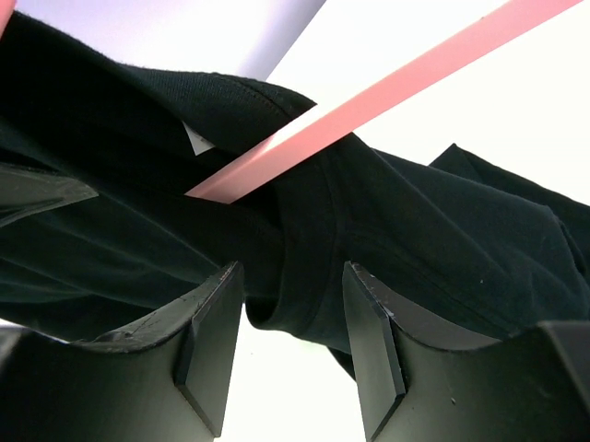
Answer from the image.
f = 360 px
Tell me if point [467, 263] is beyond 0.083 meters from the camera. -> Yes.
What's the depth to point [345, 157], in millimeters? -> Around 153 millimeters.
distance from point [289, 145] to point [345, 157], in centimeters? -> Around 3.2 centimeters.
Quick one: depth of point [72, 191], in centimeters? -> Around 13.5 centimeters.
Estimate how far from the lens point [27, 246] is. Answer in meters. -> Around 0.161 meters.
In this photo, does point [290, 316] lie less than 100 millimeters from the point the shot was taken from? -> No.
